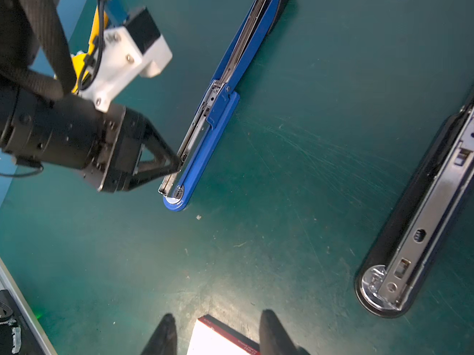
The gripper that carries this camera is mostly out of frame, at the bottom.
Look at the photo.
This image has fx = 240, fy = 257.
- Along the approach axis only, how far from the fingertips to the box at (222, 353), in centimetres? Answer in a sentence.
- The along-axis distance from the fingertips to the box at (222, 353) works out to 7.2 cm.
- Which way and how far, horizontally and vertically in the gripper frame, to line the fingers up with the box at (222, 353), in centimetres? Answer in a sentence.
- To line the gripper up with the box at (222, 353) in its own frame, it should move 1.0 cm right and 14.1 cm down.
